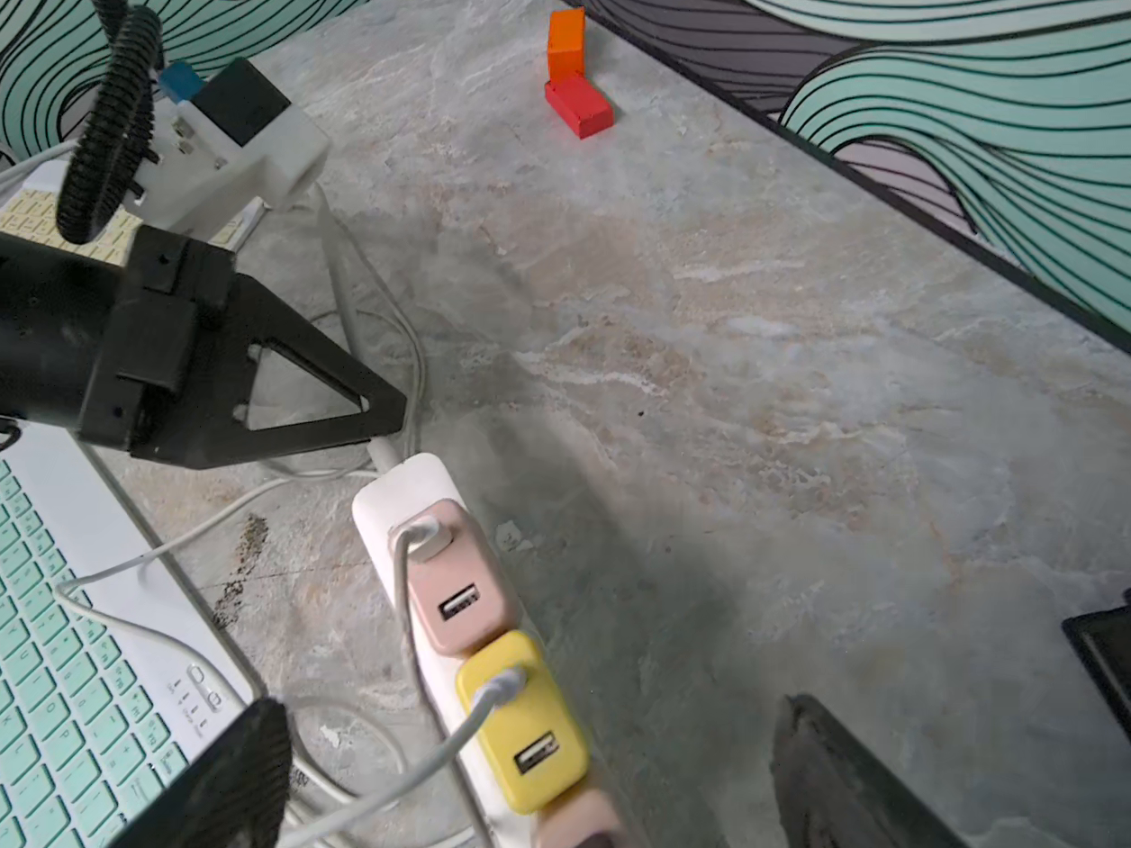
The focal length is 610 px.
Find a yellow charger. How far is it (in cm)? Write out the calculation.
Pixel: (529, 738)
Endpoints: (478, 743), (565, 700)
Size in pixels = √((565 - 478)² + (743 - 700)²) = 97 px
Physical size ≈ 2.6 cm
Distance = focal length · physical size / size in pixels = 610 · 2.6 / 97 = 16.4 cm
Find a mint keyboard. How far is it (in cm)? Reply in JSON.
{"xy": [30, 749], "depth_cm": 27.9}
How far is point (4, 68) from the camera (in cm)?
56.0
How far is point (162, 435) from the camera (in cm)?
20.2
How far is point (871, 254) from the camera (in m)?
0.358
